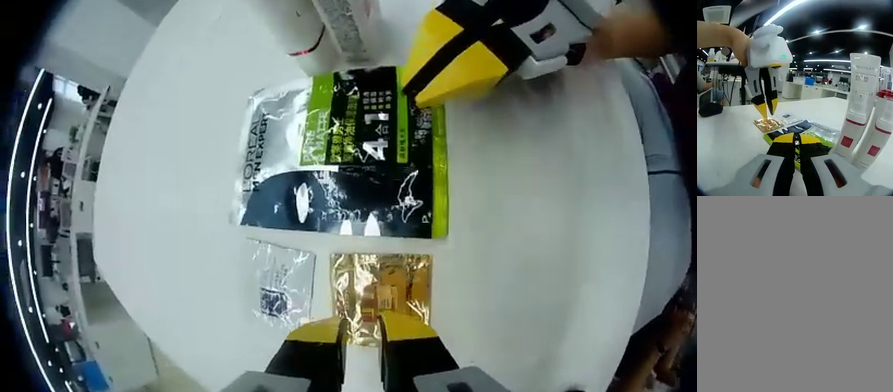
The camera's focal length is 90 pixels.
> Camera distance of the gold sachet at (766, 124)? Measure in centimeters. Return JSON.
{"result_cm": 22.1}
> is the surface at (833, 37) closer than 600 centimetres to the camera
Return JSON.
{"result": true}
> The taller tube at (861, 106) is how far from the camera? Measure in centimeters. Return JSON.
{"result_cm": 8.8}
